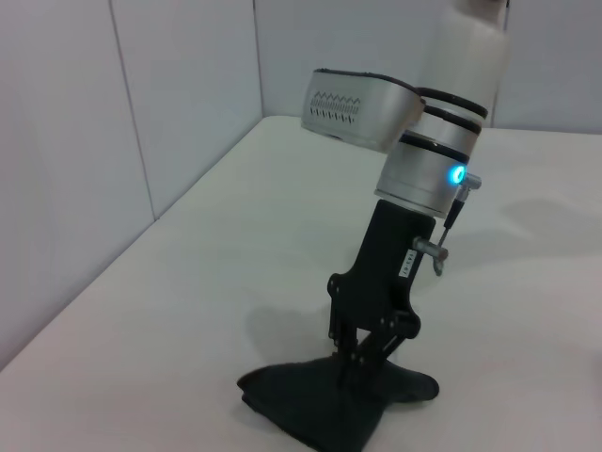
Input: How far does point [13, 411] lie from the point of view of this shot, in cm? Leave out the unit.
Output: 47.3
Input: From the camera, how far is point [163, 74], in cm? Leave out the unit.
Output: 69.6
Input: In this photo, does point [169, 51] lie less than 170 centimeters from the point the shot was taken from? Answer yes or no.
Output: Yes
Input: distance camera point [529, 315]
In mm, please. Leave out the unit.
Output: 544
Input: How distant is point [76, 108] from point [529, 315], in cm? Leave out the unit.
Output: 47.7
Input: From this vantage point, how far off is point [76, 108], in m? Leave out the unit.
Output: 0.562
